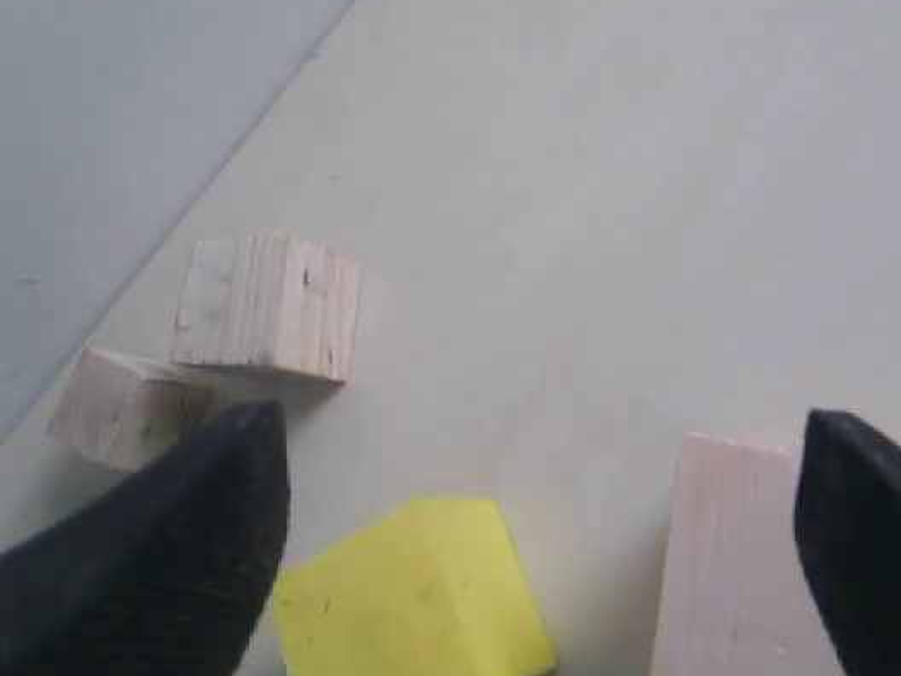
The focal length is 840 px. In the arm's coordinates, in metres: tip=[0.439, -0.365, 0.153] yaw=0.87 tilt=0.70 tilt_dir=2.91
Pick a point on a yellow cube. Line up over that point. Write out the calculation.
Yellow cube: pixel (418, 605)
Going straight down, the gripper lands at: (691, 465)
Gap right in the picture ~ -0.086 m
Gap up in the picture ~ -0.040 m
Picture right, in the arm's axes = (cos(yaw), sin(yaw)) = (cos(0.87), sin(0.87)) = (0.645, 0.764)
Picture up, in the arm's axes = (-sin(yaw), cos(yaw)) = (-0.764, 0.645)
Move = gap right * picture right + gap up * picture up = -0.086 * (0.645, 0.764) + (-0.040) * (-0.764, 0.645) = (-0.025, -0.092) m
New position = tip + move = (0.439, -0.365) + (-0.025, -0.092) = (0.414, -0.457) m
Length of the move = sqrt((-0.025)**2 + (-0.092)**2) = 0.095 m
Lined up already (within 0.02 m)? 0.095 >= 0.02, so no
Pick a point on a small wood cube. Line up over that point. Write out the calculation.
Small wood cube: pixel (270, 303)
Going straight down, the gripper lands at: (691, 465)
Gap right in the picture ~ -0.165 m
Gap up in the picture ~ 0.058 m
Picture right, in the arm's axes = (cos(yaw), sin(yaw)) = (cos(0.87), sin(0.87)) = (0.645, 0.764)
Picture up, in the arm's axes = (-sin(yaw), cos(yaw)) = (-0.764, 0.645)
Move = gap right * picture right + gap up * picture up = -0.165 * (0.645, 0.764) + 0.058 * (-0.764, 0.645) = (-0.151, -0.089) m
New position = tip + move = (0.439, -0.365) + (-0.151, -0.089) = (0.288, -0.454) m
Length of the move = sqrt((-0.151)**2 + (-0.089)**2) = 0.175 m
Lined up already (within 0.02 m)? 0.175 >= 0.02, so no
